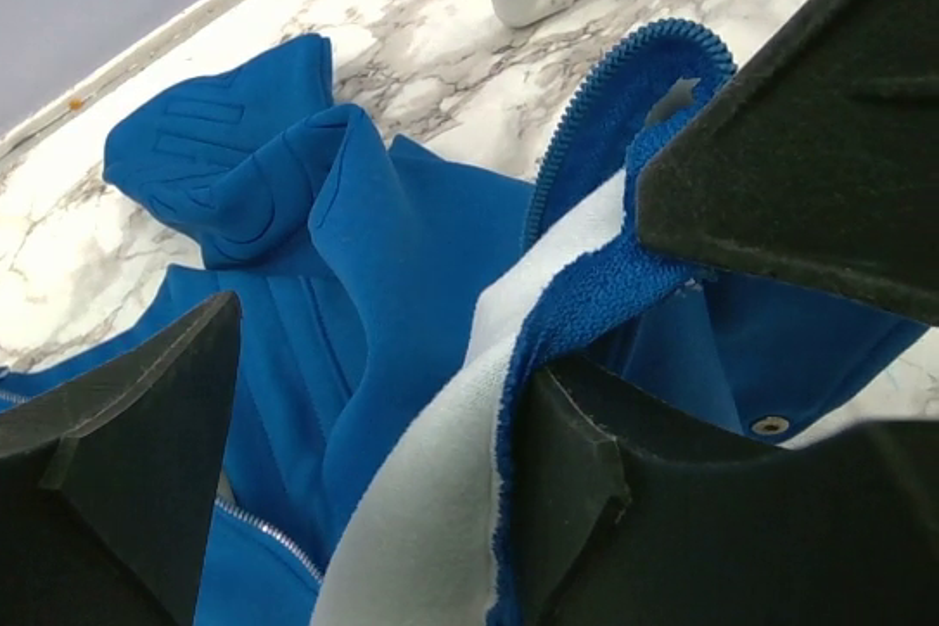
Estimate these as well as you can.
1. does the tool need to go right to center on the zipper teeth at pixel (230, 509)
No
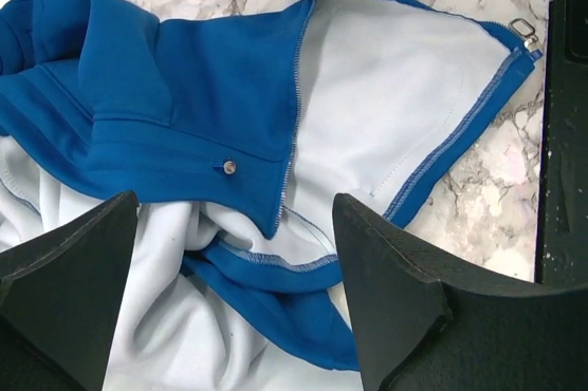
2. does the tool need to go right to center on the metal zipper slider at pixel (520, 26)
Yes
